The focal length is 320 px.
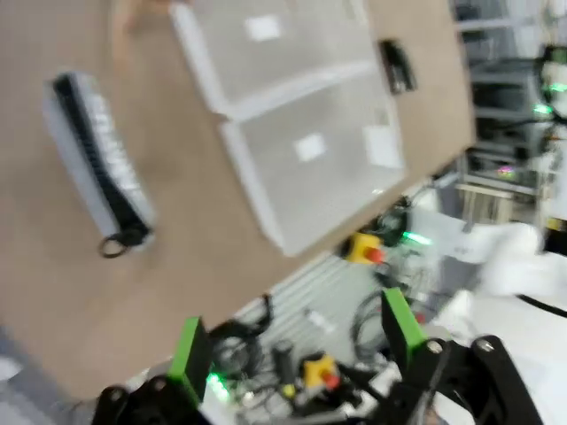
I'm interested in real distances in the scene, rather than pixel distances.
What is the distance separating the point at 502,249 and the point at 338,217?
1.555ft

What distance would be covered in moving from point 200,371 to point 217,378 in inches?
24.70

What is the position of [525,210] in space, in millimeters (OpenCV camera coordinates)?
(2208, -64, 2375)

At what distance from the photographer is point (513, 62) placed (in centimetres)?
204.0

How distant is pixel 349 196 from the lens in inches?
21.98

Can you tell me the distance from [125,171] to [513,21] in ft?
7.886

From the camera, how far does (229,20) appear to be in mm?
403

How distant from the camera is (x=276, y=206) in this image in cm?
52.4

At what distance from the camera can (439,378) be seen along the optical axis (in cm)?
8.6

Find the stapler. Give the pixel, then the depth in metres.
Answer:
[397,65], 0.569 metres

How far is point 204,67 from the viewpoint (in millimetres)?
338

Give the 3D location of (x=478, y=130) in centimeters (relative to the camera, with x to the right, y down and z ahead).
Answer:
(169.3, -75.8, 239.4)

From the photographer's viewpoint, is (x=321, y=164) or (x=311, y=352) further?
(x=311, y=352)

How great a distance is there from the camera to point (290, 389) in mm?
785

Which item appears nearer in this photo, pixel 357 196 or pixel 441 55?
pixel 357 196

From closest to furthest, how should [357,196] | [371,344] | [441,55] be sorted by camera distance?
[357,196] < [441,55] < [371,344]

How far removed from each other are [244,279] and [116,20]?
1.442 ft

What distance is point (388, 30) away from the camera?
57.7 centimetres
